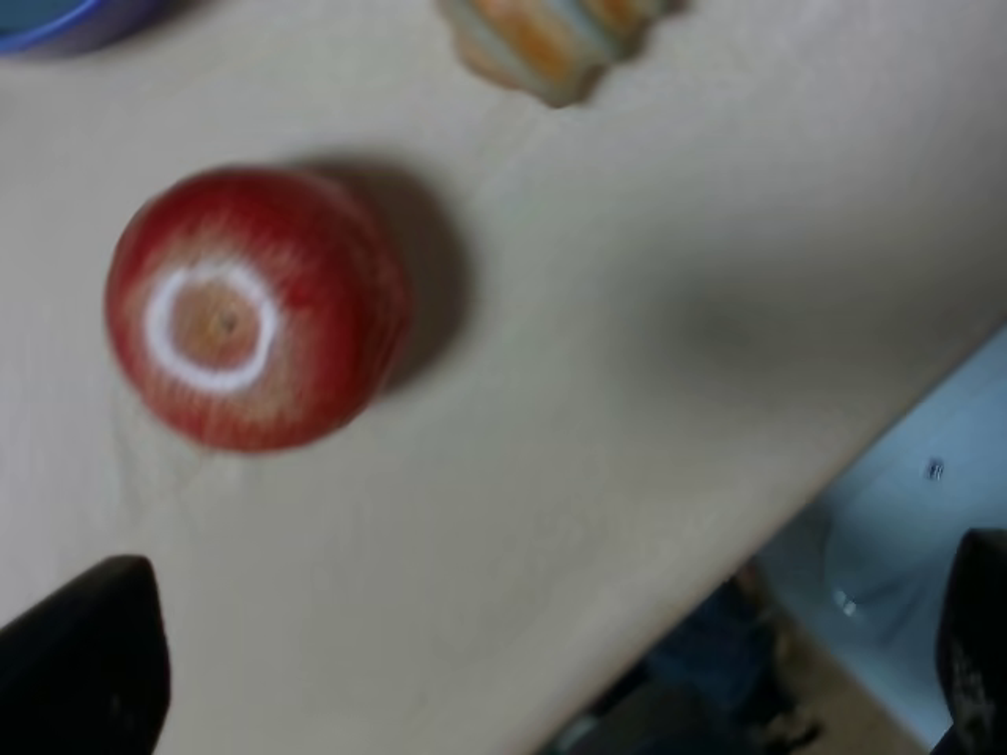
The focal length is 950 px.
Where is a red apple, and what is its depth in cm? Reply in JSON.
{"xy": [257, 290], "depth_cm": 22.7}
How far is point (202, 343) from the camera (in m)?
0.23
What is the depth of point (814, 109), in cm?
27.9
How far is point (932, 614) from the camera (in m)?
0.50
